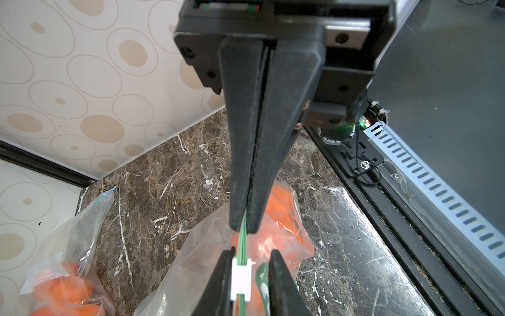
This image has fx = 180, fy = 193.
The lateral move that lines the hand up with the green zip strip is 0.4 centimetres to the left.
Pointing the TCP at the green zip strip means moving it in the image up.
